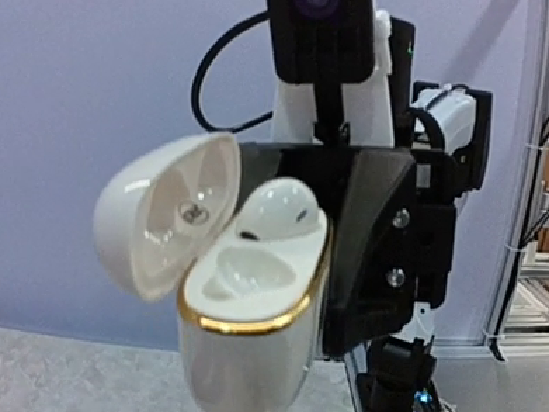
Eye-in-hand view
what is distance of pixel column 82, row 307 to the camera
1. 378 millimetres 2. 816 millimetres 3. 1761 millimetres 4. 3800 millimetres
2. 816 millimetres
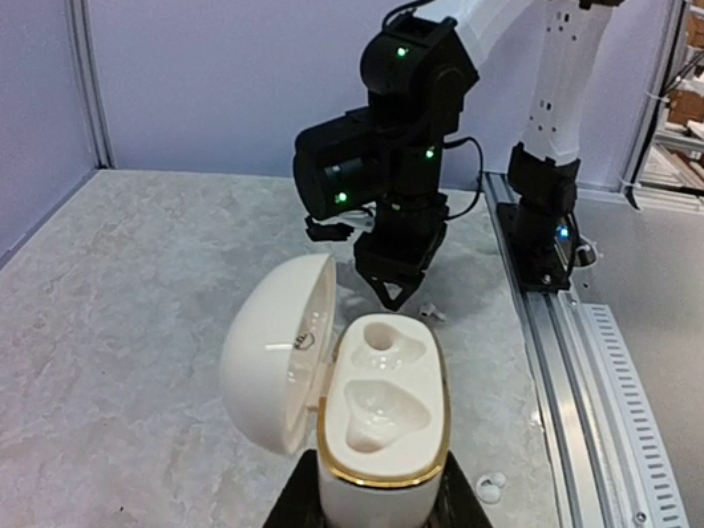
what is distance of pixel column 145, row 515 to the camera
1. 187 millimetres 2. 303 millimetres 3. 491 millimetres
2. 303 millimetres
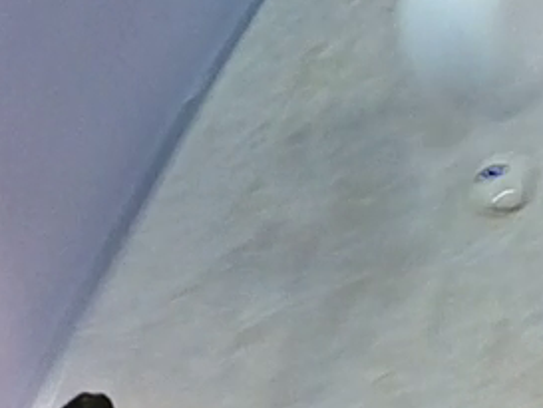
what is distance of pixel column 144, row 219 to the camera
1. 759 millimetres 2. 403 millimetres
1. 759 millimetres
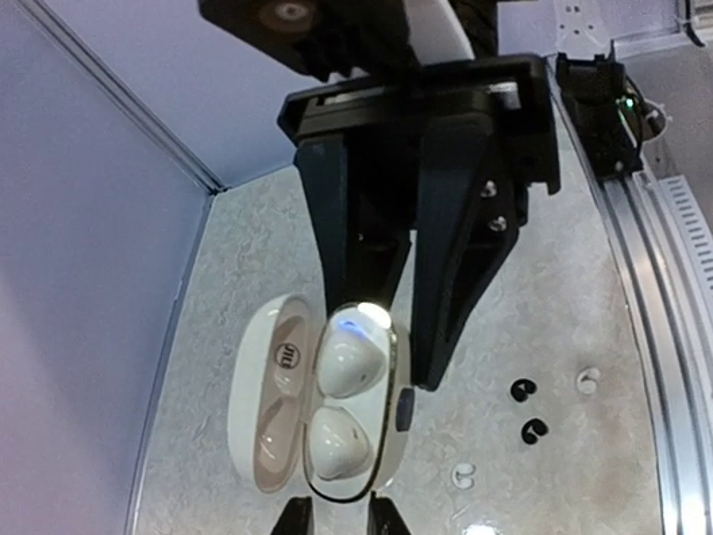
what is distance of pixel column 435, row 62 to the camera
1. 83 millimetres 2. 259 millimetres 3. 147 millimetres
3. 147 millimetres
